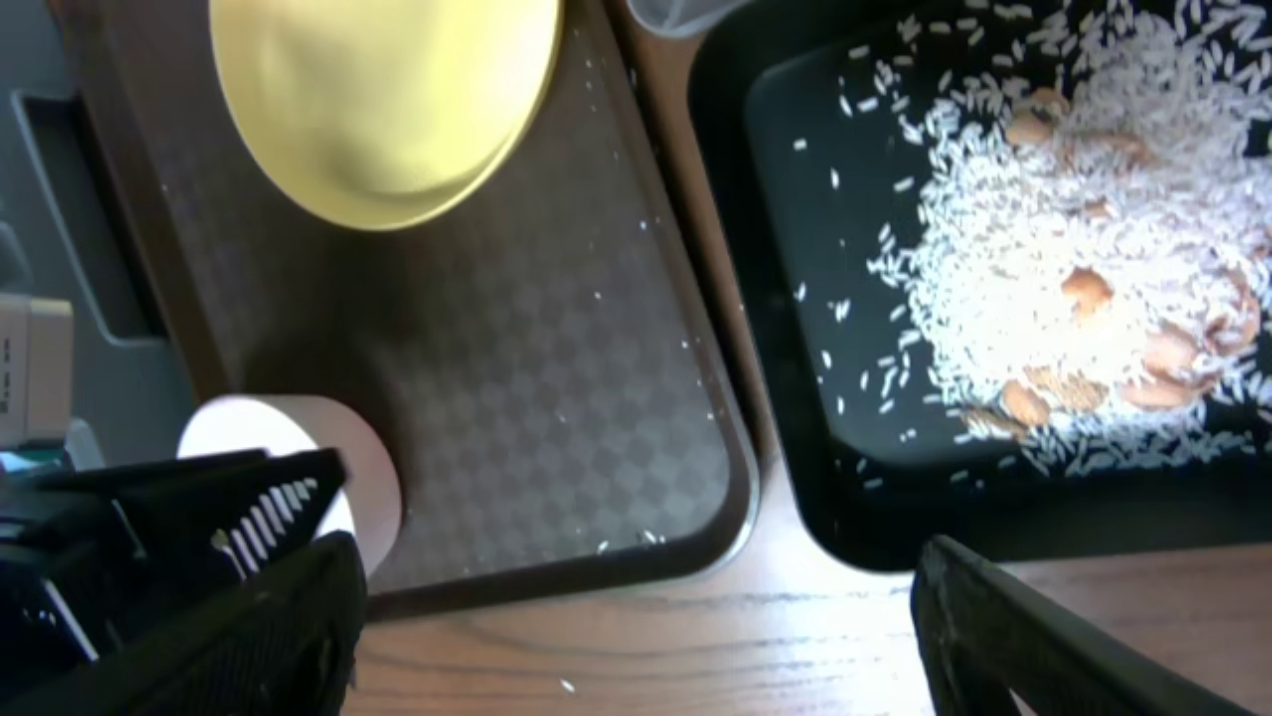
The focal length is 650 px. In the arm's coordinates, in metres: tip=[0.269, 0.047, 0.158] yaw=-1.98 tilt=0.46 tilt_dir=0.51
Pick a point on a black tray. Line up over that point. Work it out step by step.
Black tray: at (797, 438)
Spot straight below the gripper: (782, 394)
Gap right in the image ≈ 0.006 m
Gap up in the image ≈ -0.016 m
Image right, in the arm's axes = (cos(yaw), sin(yaw)) = (cos(-1.98), sin(-1.98)) = (-0.398, -0.917)
Image up, in the arm's axes = (-sin(yaw), cos(yaw)) = (0.917, -0.398)
Move = gap right · image right + gap up · image up = 0.006 · (-0.398, -0.917) + (-0.016) · (0.917, -0.398) = (-0.017, 0.001) m
Goal = tip + move = (0.269, 0.047) + (-0.017, 0.001) = (0.252, 0.048) m
Length of the move = √((-0.017)² + 0.001²) = 0.017 m
Lined up before the move (within 0.02 m)? 0.017 < 0.02, so yes
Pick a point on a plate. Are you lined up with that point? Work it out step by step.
Plate: at (388, 100)
Spot straight below the gripper: (782, 394)
Gap right in the image ≈ -0.184 m
Gap up in the image ≈ 0.118 m
Image right, in the arm's axes = (cos(yaw), sin(yaw)) = (cos(-1.98), sin(-1.98)) = (-0.398, -0.917)
Image up, in the arm's axes = (-sin(yaw), cos(yaw)) = (0.917, -0.398)
Move = gap right · image right + gap up · image up = -0.184 · (-0.398, -0.917) + 0.118 · (0.917, -0.398) = (0.181, 0.122) m
Goal = tip + move = (0.269, 0.047) + (0.181, 0.122) = (0.450, 0.169) m
Length of the move = √(0.181² + 0.122²) = 0.218 m
Lined up (within 0.02 m)? 0.218 ≥ 0.02, so no
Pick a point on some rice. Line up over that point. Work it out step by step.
Rice: at (1034, 279)
Spot straight below the gripper: (782, 394)
Gap right in the image ≈ 0.078 m
Gap up in the image ≈ 0.041 m
Image right, in the arm's axes = (cos(yaw), sin(yaw)) = (cos(-1.98), sin(-1.98)) = (-0.398, -0.917)
Image up, in the arm's axes = (-sin(yaw), cos(yaw)) = (0.917, -0.398)
Move = gap right · image right + gap up · image up = 0.078 · (-0.398, -0.917) + 0.041 · (0.917, -0.398) = (0.007, -0.088) m
Goal = tip + move = (0.269, 0.047) + (0.007, -0.088) = (0.276, -0.041) m
Length of the move = √(0.007² + (-0.088)²) = 0.088 m
Lined up before the move (within 0.02 m)? 0.088 ≥ 0.02, so no
